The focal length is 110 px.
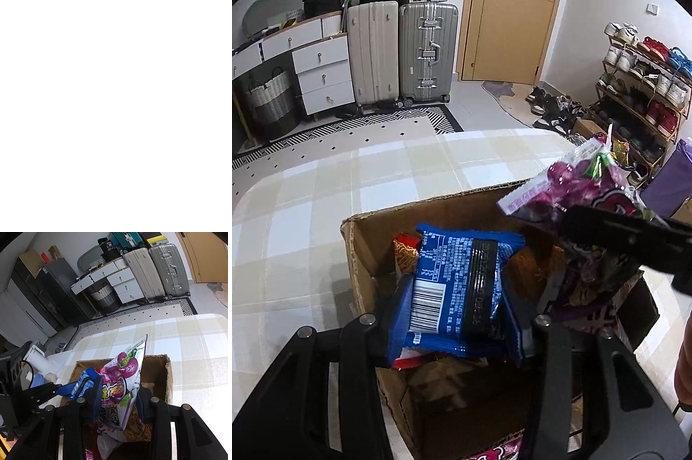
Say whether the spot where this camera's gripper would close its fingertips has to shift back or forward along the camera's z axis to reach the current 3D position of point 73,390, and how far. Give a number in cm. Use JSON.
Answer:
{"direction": "forward", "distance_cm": 2.6}

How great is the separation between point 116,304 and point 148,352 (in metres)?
1.690

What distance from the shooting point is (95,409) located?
7.0 centimetres

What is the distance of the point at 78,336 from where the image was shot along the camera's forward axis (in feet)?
6.432

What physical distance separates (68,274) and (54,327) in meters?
1.696

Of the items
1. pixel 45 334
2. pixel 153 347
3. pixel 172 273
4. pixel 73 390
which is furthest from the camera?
pixel 45 334

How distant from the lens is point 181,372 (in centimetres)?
21.8

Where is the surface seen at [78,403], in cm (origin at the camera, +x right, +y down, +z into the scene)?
(-2.7, 4.2, 6.9)

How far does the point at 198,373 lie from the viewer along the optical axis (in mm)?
191

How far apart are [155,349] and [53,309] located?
269.6 centimetres

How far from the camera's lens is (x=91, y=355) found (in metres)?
0.416

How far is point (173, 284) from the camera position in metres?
1.155

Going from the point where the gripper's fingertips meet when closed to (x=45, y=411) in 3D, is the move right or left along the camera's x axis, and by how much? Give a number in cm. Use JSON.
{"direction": "left", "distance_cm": 5.5}

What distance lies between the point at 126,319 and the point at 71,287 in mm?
1167

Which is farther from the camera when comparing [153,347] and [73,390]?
[153,347]

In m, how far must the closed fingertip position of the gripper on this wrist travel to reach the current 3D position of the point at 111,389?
0.024

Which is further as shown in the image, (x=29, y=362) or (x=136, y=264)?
(x=136, y=264)

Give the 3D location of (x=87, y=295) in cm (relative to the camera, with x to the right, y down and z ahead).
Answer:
(-52.8, -99.5, 189.9)

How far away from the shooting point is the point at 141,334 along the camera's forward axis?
37.8cm

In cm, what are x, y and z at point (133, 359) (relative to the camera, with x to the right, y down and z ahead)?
(2.0, 1.4, 10.6)

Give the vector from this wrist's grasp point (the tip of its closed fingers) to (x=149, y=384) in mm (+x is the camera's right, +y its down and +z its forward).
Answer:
(78, 45, 104)

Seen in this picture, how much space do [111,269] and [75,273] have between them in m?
1.047

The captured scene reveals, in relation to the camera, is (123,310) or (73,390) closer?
(73,390)

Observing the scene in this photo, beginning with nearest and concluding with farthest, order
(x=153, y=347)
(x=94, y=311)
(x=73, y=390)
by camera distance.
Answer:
(x=73, y=390) < (x=153, y=347) < (x=94, y=311)

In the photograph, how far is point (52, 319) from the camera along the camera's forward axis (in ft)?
8.550

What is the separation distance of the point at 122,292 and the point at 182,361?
159.4 cm

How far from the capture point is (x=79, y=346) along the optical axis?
0.524 metres
